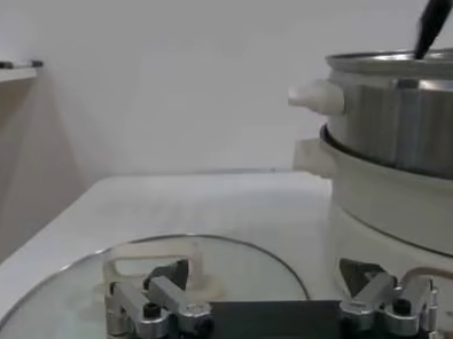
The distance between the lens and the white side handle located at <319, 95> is 31.2 centimeters.
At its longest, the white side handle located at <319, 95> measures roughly 4.5 centimeters.
